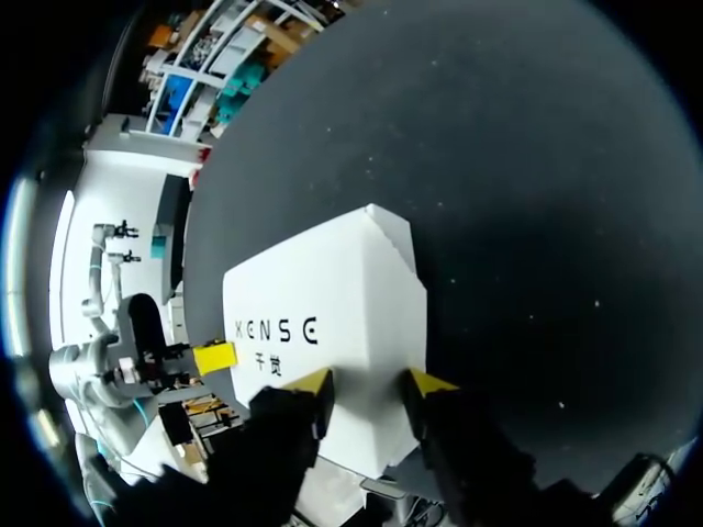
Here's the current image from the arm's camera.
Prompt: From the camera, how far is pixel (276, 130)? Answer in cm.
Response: 25.3

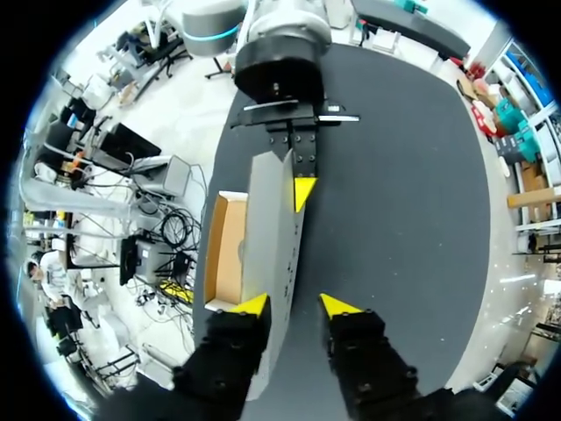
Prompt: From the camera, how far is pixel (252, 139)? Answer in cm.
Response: 33.3

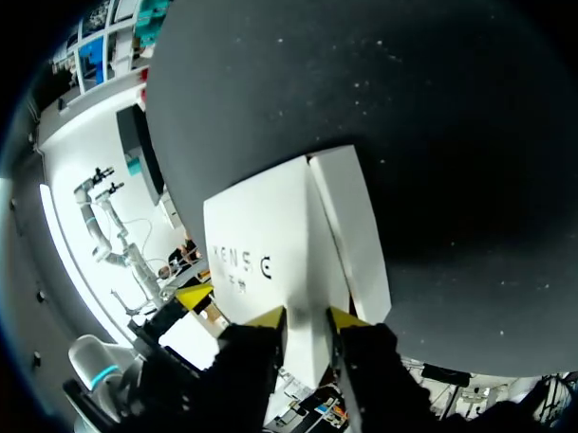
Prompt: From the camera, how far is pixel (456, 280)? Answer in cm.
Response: 9.3

